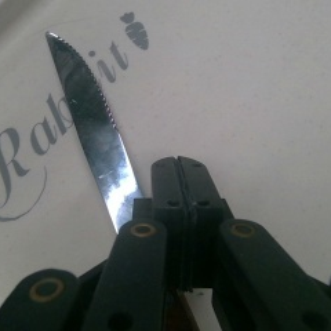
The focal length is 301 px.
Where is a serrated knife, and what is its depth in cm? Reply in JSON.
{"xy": [90, 131], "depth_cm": 12.1}
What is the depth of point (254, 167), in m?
0.115
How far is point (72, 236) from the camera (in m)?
0.113
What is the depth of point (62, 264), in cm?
11.1
